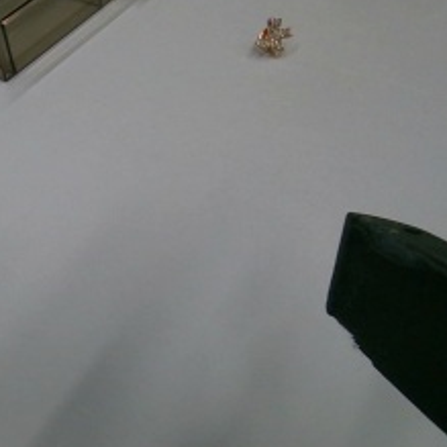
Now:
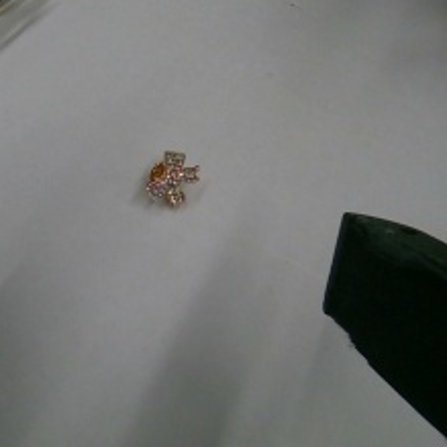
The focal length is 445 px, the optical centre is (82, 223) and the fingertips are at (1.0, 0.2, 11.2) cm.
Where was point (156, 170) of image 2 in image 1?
[262, 34]
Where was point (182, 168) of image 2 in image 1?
[280, 29]
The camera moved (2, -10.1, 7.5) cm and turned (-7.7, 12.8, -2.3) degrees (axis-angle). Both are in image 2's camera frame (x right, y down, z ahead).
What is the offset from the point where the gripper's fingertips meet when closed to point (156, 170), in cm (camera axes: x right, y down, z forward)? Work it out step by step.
Same point in image 1: (262, 34)
Lens distortion: small
Without the rotation = (262, 34) rotated by (7.7, -12.8, 2.3) degrees = (170, -20)
Parallax in y = -20 - 170 = -190 px
Pixels from centre = -20 - 223 = -243 px
Depth = (focal length * move down - pixels from centre * move ahead) / parallax = (445 * (-10.1) - (-243) * 7.5) / (-190) = (-4494.5 - (-1822.5)) / (-190) = -2672 / (-190) = 14.1 cm
Right of the camera = (x - centre x) * depth / focal length = (156 - 82) * 14.1 / 445 = 2.3 cm
Down from the camera = (y - centre y) * depth / focal length = (170 - 223) * 14.1 / 445 = -1.7 cm
From the fingertips = (right, down, depth) - fingertips = (2.3, -1.7, 14.1) - (1.0, 0.2, 11.2) = (1.3, -1.9, 2.9) cm
Between the fingers? no
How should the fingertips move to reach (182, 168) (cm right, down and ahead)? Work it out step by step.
Same point in image 1: (280, 29)
Lens distortion: small
Without the rotation = (280, 29) rotated by (7.7, -12.8, 2.3) degrees = (187, -23)
Parallax in y = -23 - 168 = -191 px
Pixels from centre = -23 - 223 = -246 px
Depth = (focal length * move down - pixels from centre * move ahead) / parallax = (445 * (-10.1) - (-246) * 7.5) / (-191) = (-4494.5 - (-1845)) / (-191) = -2649.5 / (-191) = 13.9 cm
Right of the camera = (x - centre x) * depth / focal length = (182 - 82) * 13.9 / 445 = 3.1 cm
Down from the camera = (y - centre y) * depth / focal length = (168 - 223) * 13.9 / 445 = -1.7 cm
From the fingertips = (right, down, depth) - fingertips = (3.1, -1.7, 13.9) - (1.0, 0.2, 11.2) = (2.1, -1.9, 2.7) cm
Between the fingers? no
